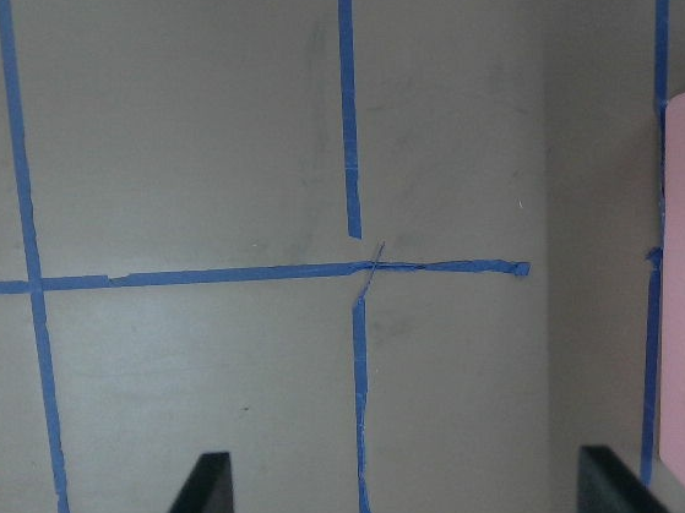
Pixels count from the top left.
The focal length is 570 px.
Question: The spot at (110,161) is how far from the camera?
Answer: Roughly 423 millimetres from the viewpoint.

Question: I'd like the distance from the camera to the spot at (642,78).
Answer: About 420 millimetres from the camera.

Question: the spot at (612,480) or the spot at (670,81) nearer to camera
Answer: The closer one is the spot at (612,480).

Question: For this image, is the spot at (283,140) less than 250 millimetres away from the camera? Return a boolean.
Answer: False

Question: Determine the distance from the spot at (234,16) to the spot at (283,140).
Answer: roughly 93 millimetres

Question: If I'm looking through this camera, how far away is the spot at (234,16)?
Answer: Estimated at 409 millimetres.

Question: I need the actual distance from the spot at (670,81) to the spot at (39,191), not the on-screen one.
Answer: Roughly 478 millimetres.

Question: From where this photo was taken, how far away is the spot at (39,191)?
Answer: 426 millimetres from the camera.

